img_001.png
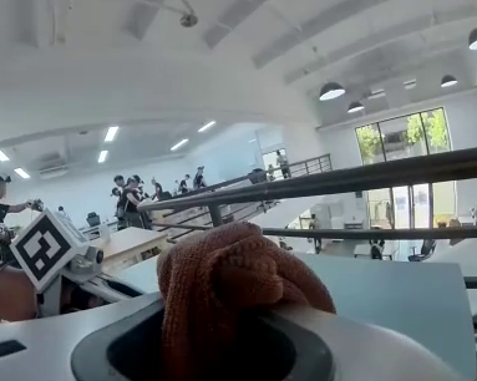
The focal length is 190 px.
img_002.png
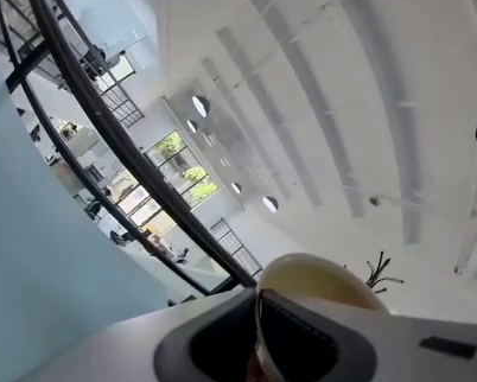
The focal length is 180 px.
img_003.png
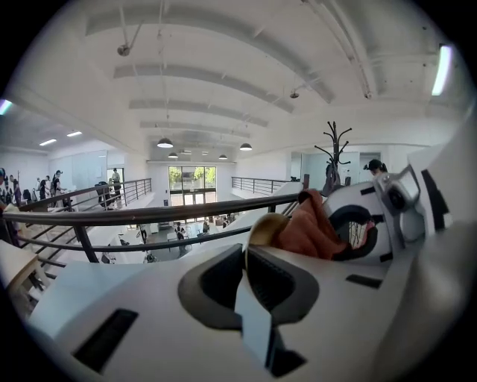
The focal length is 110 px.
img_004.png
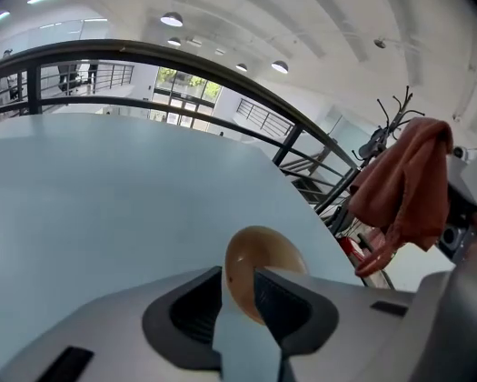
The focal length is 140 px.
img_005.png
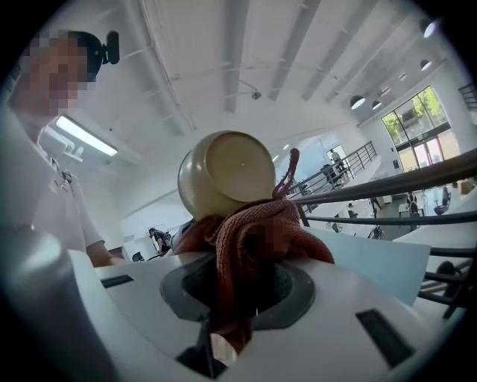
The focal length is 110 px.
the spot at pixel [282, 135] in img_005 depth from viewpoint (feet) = 9.8
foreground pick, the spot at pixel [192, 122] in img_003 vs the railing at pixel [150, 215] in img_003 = railing at pixel [150, 215] in img_003
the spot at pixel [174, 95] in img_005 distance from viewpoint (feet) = 4.8
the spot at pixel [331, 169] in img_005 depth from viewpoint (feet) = 10.9
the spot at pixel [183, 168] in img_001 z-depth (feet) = 21.3
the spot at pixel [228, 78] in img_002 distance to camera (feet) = 15.2
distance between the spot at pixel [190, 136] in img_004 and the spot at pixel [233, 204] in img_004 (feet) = 1.0
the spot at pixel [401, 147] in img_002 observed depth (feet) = 6.6
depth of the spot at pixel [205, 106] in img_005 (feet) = 7.5
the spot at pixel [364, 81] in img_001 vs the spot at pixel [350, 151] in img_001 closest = spot at pixel [364, 81] in img_001
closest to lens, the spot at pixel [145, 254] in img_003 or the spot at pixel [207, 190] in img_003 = spot at pixel [145, 254] in img_003
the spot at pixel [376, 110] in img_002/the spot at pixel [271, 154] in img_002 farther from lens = spot at pixel [271, 154] in img_002
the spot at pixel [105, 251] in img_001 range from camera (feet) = 4.2
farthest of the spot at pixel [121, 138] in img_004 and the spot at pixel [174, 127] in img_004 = spot at pixel [174, 127] in img_004
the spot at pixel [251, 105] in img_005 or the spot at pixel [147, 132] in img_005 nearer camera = spot at pixel [147, 132] in img_005
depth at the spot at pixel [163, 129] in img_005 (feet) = 7.1
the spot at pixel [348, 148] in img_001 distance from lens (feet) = 22.9
